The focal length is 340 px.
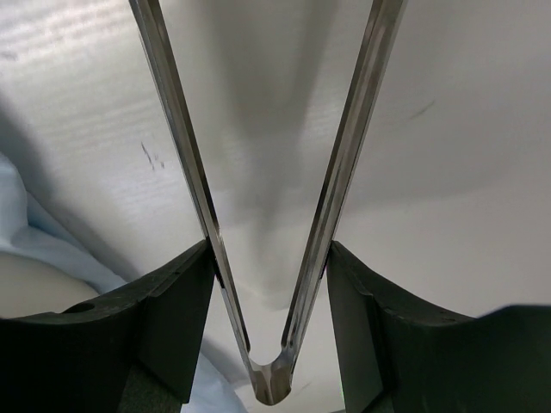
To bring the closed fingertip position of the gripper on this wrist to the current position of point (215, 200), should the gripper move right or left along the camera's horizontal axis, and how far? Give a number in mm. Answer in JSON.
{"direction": "left", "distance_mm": 27}

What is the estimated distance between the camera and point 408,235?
0.651 ft

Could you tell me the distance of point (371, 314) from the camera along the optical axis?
0.073 meters

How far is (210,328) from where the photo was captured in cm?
22.9

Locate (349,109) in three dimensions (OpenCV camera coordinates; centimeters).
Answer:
(2.8, -3.9, 14.1)

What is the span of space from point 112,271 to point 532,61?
0.226m

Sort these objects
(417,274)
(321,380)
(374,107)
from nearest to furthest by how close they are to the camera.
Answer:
1. (374,107)
2. (417,274)
3. (321,380)

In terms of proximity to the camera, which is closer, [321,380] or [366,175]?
[366,175]

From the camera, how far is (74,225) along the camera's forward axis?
0.161 meters

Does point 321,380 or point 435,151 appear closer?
point 435,151

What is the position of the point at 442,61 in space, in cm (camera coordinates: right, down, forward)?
(6.5, -5.8, 13.7)

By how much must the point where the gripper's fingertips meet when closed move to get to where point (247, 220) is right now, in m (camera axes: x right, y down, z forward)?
(-0.013, -0.010, 0.026)

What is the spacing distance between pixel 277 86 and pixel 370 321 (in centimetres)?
9.7

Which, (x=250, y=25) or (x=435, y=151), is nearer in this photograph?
(x=250, y=25)

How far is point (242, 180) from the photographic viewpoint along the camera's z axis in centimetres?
15.9

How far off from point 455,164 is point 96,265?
0.188m

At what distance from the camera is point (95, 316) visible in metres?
0.067

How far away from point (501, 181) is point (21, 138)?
22.7 centimetres

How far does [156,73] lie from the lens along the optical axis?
12.2 centimetres

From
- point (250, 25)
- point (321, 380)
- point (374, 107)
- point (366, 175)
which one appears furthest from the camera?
point (321, 380)

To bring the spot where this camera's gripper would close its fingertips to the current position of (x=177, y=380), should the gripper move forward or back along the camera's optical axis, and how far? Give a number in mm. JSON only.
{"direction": "back", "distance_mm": 51}

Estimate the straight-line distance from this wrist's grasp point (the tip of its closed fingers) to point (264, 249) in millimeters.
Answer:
42

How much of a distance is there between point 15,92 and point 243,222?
0.106m

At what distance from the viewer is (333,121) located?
147mm

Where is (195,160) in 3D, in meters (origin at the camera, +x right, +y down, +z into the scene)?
(-0.037, -0.019, 0.144)

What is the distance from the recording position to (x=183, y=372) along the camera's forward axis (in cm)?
10.4

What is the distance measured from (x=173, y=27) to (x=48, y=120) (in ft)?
0.202
